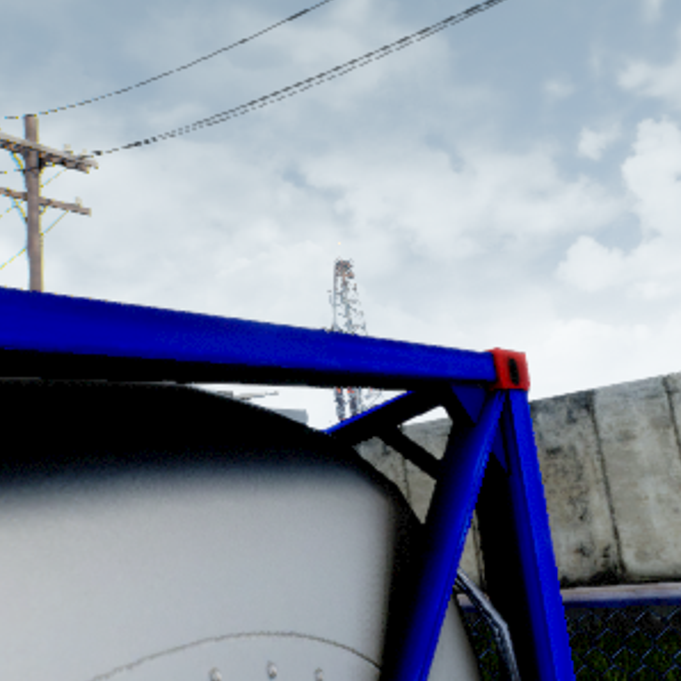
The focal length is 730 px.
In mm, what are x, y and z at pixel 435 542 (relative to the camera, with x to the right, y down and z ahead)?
(261, 541, 1937)

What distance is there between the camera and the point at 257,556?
1.58 metres

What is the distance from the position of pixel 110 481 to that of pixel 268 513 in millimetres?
379

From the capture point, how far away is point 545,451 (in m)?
11.5

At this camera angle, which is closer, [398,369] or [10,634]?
[10,634]

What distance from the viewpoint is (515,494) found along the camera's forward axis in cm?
230

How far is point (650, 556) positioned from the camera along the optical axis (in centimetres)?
1031

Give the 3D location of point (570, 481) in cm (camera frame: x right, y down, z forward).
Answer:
(366, 225, 1119)

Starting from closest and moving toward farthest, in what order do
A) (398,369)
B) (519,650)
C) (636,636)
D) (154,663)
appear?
(154,663), (398,369), (519,650), (636,636)

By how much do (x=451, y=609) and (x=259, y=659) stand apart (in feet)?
2.96

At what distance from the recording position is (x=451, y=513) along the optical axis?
200 centimetres

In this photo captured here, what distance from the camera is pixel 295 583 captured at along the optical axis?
1.62 m

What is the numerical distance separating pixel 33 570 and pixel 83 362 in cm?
33

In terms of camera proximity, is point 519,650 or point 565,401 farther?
point 565,401

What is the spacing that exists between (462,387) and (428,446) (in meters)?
10.9

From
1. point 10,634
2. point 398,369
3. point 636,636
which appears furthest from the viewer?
point 636,636

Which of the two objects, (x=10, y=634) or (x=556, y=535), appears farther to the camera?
(x=556, y=535)

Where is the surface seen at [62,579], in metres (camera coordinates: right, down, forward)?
(-0.43, 0.39, 1.27)

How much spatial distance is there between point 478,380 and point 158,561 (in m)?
1.14

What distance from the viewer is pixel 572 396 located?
37.0 feet

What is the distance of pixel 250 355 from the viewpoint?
149cm

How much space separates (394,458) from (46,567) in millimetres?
12351

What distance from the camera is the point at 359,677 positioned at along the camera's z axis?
1.66 metres
